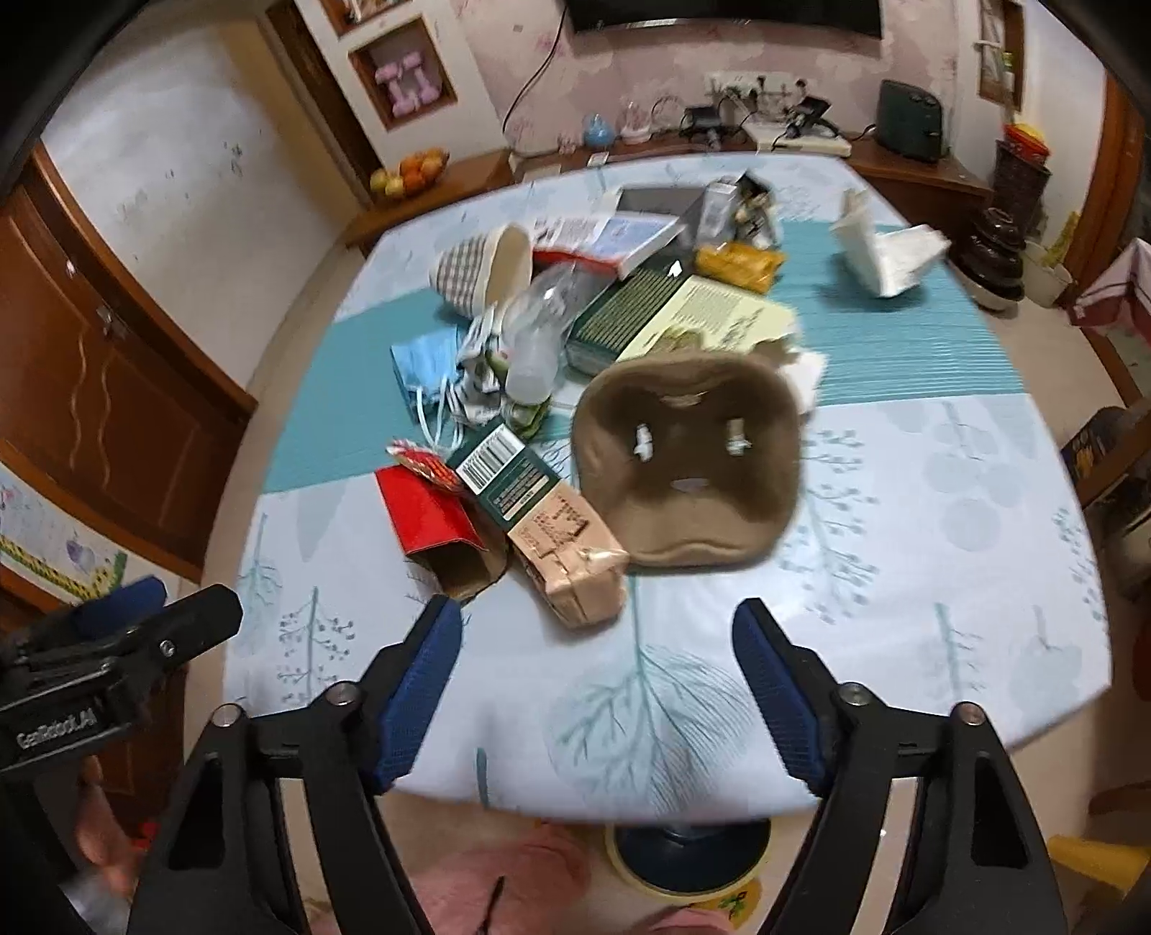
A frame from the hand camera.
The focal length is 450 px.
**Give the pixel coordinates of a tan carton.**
<576, 558>

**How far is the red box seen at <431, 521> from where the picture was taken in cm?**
Around 21.9 cm

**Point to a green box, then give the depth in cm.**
<507, 468>, 21.6 cm

